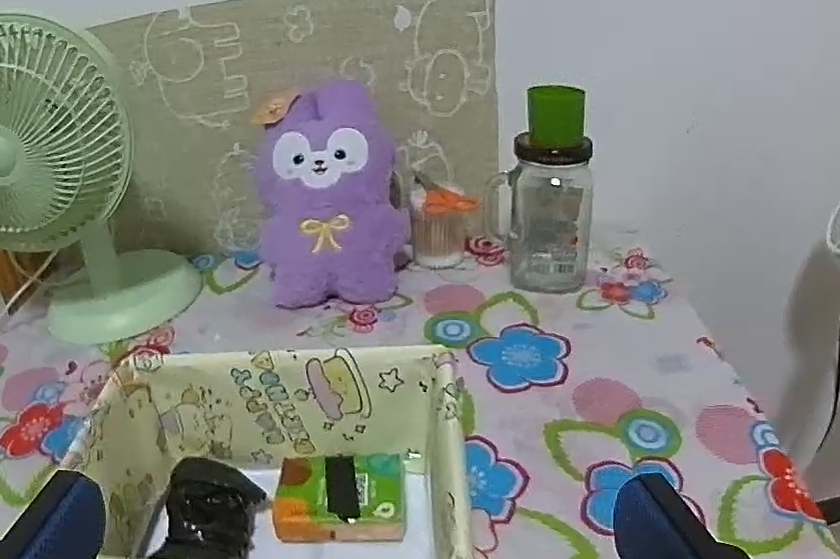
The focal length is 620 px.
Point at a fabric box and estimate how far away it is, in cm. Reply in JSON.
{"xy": [248, 409], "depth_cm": 35.7}
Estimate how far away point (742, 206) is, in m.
0.653
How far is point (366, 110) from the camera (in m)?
0.592
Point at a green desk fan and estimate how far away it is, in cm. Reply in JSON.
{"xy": [20, 142], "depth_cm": 41.6}
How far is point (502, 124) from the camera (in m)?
0.628
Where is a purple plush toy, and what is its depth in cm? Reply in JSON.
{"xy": [331, 228], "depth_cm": 55.3}
